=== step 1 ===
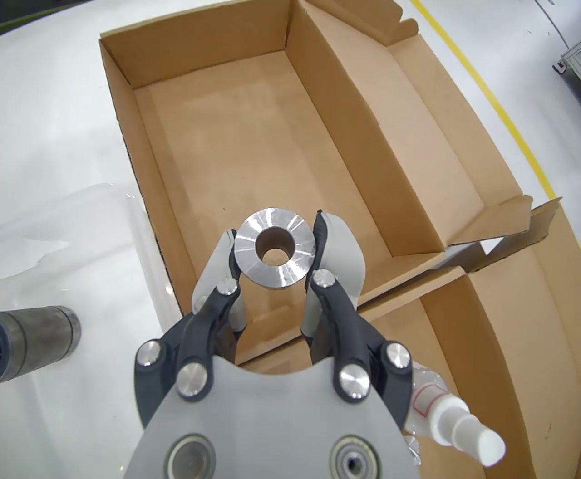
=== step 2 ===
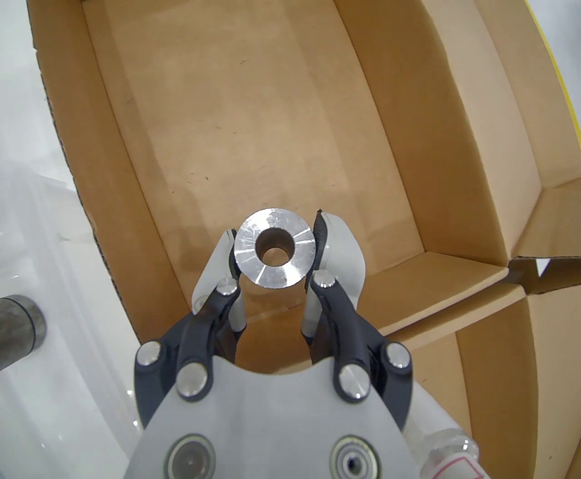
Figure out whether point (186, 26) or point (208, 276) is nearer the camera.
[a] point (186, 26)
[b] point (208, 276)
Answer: [b] point (208, 276)
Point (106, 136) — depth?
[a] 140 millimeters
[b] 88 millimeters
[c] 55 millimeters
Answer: [a] 140 millimeters
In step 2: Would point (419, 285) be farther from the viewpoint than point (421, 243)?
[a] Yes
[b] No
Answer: [b] No
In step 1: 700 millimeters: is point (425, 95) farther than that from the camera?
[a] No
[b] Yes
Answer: [a] No
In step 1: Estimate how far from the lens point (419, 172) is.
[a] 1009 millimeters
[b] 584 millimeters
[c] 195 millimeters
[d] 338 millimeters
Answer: [c] 195 millimeters
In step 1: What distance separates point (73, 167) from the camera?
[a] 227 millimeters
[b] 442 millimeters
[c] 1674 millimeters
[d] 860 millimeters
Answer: [a] 227 millimeters
